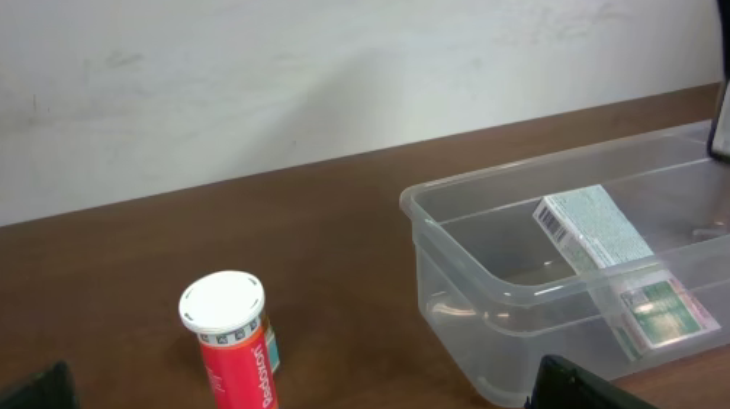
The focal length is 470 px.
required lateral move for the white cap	left
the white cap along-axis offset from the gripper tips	80 millimeters
